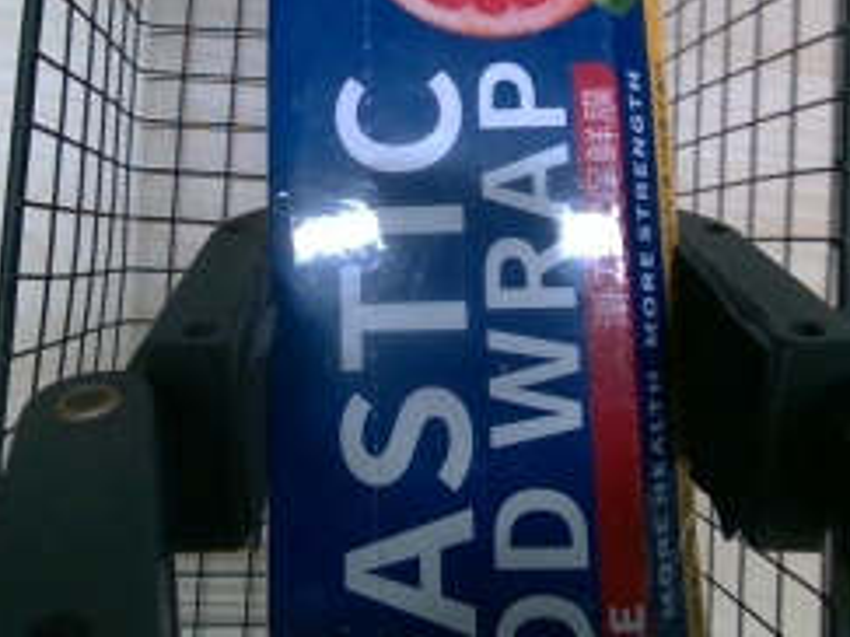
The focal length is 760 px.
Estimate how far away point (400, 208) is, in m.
0.081
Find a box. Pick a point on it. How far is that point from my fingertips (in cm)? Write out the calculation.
Where the fingertips would meet: pixel (461, 260), depth ≈ 11.2 cm
Box: pixel (477, 512), depth ≈ 7.6 cm
Forward = object depth - fingertip depth = 7.6 - 11.2 = -3.6 cm
Right of the fingertips ≈ -0.2 cm
Down from the fingertips ≈ 2.3 cm
Distance = √(forward² + right² + down²) = √((-3.6)² + (-0.2)² + 2.3²) = 4.3 cm
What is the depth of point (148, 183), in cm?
19.7
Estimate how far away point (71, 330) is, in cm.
19.2
